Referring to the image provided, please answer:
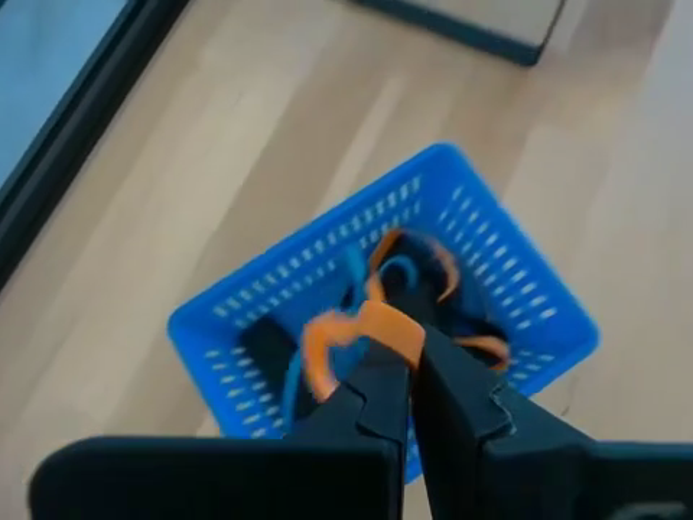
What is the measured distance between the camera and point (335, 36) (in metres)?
0.30

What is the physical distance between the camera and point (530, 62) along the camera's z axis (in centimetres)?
28.1

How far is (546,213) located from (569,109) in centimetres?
6.9

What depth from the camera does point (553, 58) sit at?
0.28 m

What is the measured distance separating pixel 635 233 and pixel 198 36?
0.30m

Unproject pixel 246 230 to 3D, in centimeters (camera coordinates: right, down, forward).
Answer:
(-5.8, -1.7, 27.5)

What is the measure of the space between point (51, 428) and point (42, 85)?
44.88 inches

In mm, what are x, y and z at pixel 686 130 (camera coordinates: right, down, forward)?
(199, -76, 265)

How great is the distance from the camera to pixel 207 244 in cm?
27.5

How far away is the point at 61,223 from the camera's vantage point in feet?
0.94

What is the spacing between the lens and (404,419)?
0.07 meters

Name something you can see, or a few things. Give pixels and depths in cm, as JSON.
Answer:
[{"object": "blue tray", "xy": [480, 228], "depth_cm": 22.3}]

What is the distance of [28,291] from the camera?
0.911ft

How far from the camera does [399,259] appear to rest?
0.756ft

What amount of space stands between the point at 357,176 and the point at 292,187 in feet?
0.13

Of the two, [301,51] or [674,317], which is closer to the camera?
[674,317]

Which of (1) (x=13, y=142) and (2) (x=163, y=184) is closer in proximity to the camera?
(2) (x=163, y=184)

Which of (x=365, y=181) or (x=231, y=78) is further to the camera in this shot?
(x=231, y=78)
